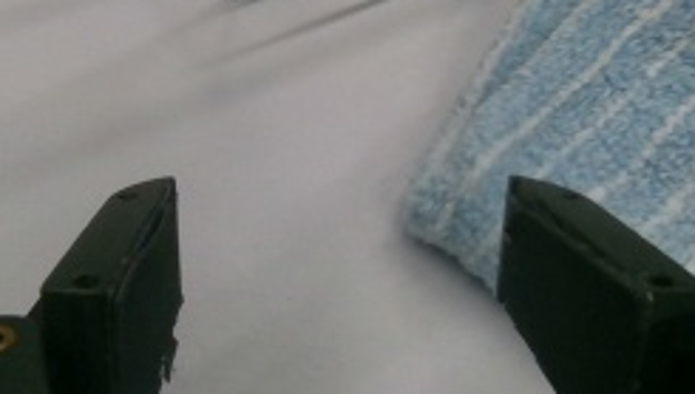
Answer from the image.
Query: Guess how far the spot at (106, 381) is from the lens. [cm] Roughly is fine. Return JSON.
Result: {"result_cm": 7}
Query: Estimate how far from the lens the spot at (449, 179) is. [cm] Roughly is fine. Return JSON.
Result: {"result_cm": 17}
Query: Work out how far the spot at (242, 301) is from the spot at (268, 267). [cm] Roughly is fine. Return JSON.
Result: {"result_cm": 1}
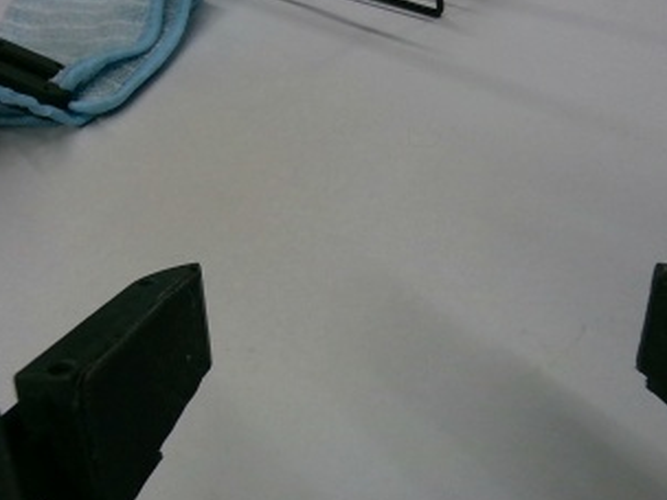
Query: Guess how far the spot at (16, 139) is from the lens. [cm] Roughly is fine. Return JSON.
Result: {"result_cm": 31}
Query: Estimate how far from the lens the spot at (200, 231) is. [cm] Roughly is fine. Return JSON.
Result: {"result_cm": 21}
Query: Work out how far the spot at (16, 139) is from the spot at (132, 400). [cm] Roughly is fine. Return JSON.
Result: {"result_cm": 30}
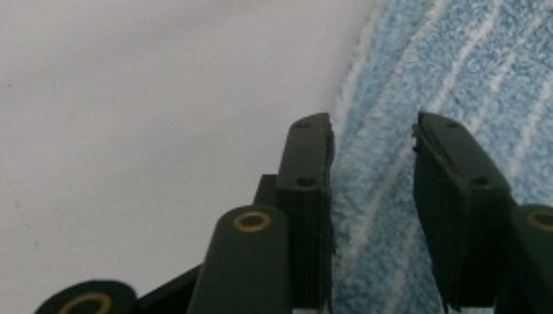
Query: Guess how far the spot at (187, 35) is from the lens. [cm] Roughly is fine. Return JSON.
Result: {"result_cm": 16}
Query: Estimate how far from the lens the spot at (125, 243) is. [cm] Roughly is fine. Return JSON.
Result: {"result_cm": 13}
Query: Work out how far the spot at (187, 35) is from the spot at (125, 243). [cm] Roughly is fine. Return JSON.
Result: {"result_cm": 7}
